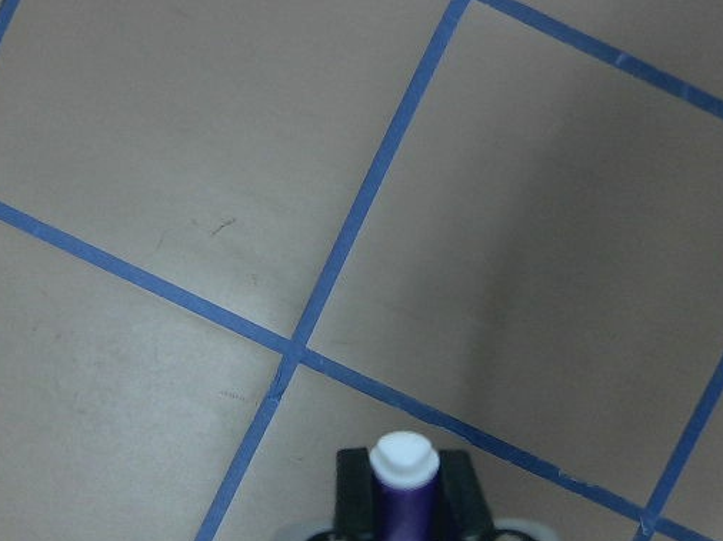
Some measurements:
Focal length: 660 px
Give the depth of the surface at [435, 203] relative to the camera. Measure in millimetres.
396 mm

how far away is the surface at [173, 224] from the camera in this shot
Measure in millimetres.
397 mm

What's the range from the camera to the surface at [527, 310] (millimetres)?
401 mm

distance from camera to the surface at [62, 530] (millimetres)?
410 mm

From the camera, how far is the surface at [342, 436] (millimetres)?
407 mm

